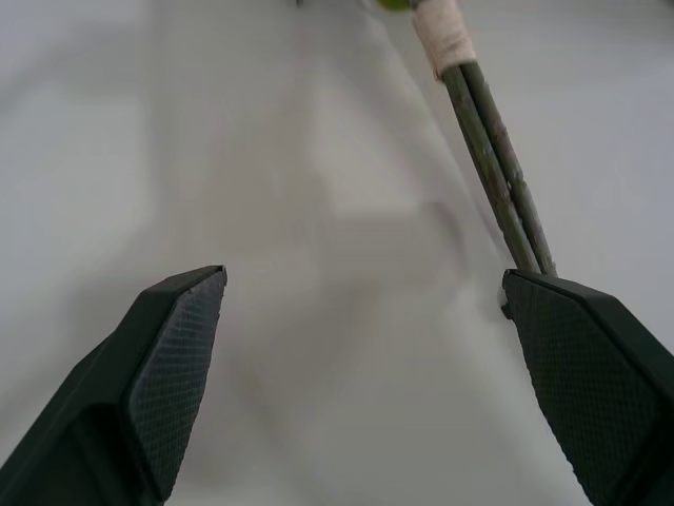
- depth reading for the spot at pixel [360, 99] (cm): 13.3
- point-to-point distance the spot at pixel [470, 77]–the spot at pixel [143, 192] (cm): 10.1
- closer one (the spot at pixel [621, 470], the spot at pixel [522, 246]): spot at pixel [621, 470]
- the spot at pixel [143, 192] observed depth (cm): 12.2
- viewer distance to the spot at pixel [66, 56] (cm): 12.9
